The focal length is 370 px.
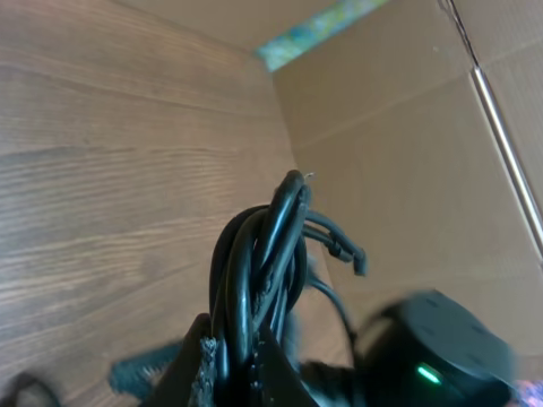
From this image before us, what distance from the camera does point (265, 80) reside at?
3.098 feet

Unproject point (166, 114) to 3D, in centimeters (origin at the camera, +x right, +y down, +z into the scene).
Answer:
(-18.0, -15.2, 61.5)

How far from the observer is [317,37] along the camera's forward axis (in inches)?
35.76

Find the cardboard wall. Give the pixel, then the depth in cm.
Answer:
(406, 135), 82.1 cm

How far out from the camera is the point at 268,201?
2.631ft

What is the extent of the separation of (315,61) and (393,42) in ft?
0.604

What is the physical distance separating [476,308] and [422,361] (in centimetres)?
67.2

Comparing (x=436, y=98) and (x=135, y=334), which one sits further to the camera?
(x=436, y=98)

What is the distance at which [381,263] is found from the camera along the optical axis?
0.870 meters

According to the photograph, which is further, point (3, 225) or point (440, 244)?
point (440, 244)

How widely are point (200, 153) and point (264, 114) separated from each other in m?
0.286

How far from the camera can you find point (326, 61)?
0.904 meters

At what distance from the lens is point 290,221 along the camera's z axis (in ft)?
0.351

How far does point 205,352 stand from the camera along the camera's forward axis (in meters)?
0.073

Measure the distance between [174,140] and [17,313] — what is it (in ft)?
1.165

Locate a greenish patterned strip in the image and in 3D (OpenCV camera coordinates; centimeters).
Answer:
[313, 23], at (10.1, -44.0, 90.6)

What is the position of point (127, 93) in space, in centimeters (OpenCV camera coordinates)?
(-22.5, -17.2, 55.3)

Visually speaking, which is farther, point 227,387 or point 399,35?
point 399,35

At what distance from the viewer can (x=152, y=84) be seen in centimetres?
60.3
